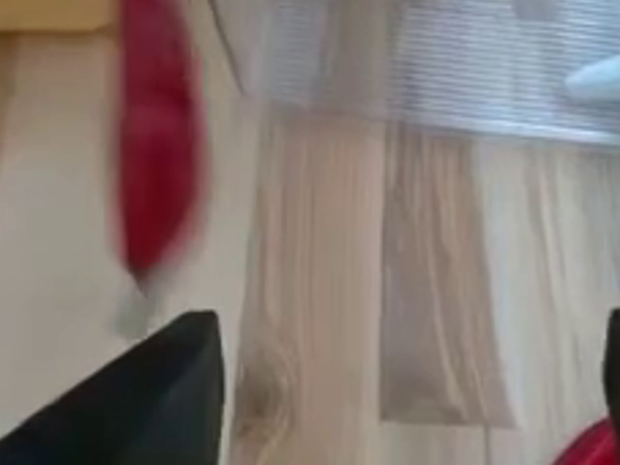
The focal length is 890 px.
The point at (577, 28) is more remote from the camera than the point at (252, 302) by 5 cm.
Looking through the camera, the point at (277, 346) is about 28 cm away.
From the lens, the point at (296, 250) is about 29 cm away.
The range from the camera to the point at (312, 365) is 27 cm.
